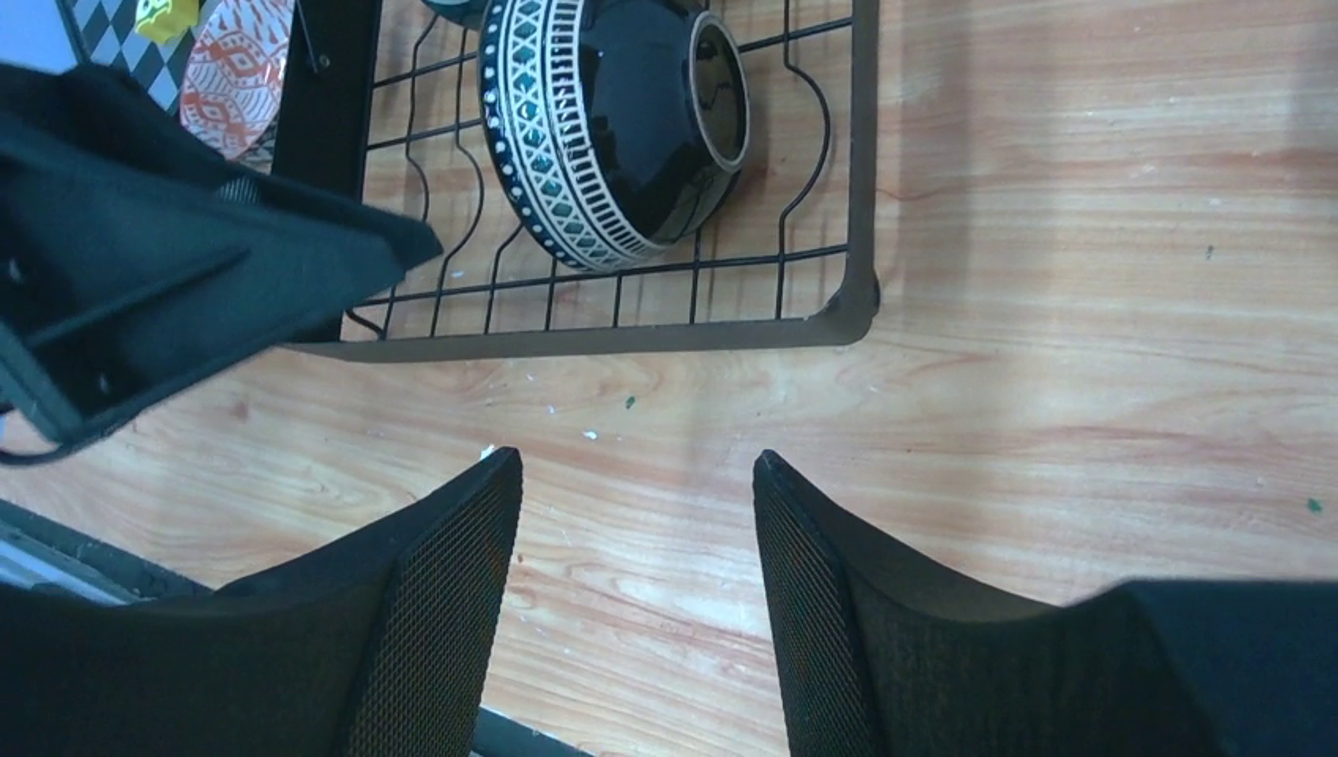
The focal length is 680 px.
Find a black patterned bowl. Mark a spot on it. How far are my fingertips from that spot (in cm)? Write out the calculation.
Where the fingertips would meet: pixel (636, 464), depth ≈ 14.9 cm
Black patterned bowl: pixel (611, 74), depth ≈ 20.7 cm
Ahead = object depth - fingertip depth = 20.7 - 14.9 = 5.8 cm
Right of the fingertips ≈ -1.0 cm
Down from the fingertips ≈ -11.1 cm
Distance = sqrt(ahead^2 + right^2 + down^2) = sqrt(5.8^2 + (-1.0)^2 + (-11.1)^2) = 12.6 cm
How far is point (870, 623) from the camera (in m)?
0.066
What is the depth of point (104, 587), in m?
0.500
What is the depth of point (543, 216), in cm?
22.6
